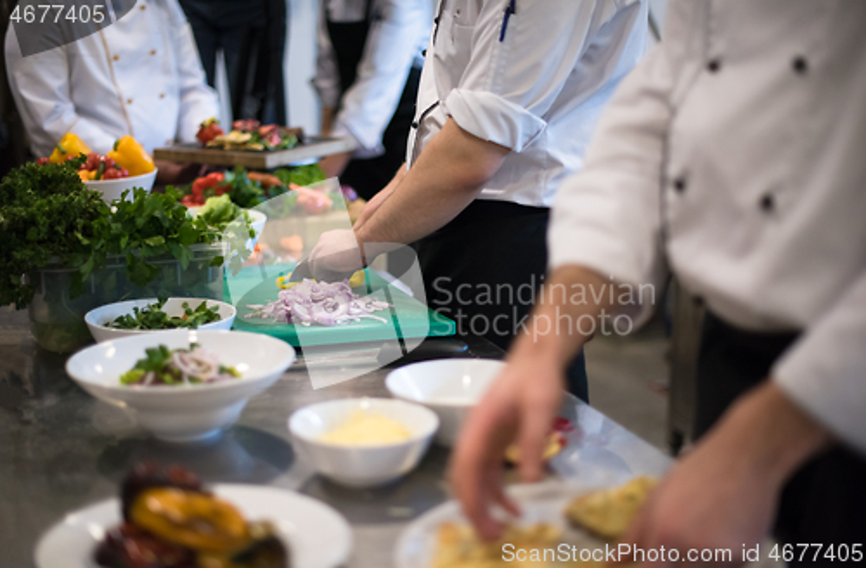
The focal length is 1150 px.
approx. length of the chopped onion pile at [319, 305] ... 18.7 centimeters
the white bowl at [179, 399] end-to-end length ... 21.2 centimeters
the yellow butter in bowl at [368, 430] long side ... 8.5 centimeters
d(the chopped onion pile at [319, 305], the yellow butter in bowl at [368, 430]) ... 46.0 centimeters
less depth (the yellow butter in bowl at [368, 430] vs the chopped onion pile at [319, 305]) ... the yellow butter in bowl
